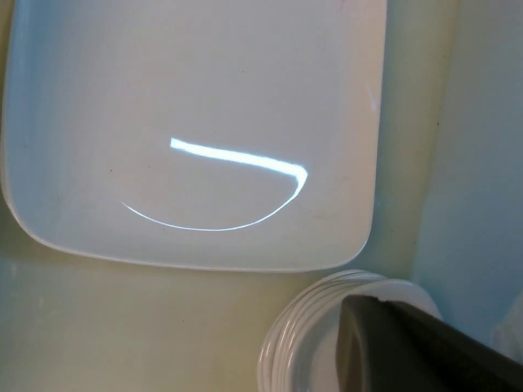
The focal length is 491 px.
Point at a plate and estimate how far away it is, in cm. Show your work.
Position in the image: (194, 136)
Endpoints: (1, 129), (377, 136)
Span in the image = √((377 - 1)² + (136 - 129)²) = 376 px
True span ≈ 24.4 cm
Distance = focal length × true span / span in the image = 491 × 24.4 / 376 = 31.9 cm
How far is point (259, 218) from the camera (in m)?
0.325
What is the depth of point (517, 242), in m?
0.330
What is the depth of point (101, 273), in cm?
32.0
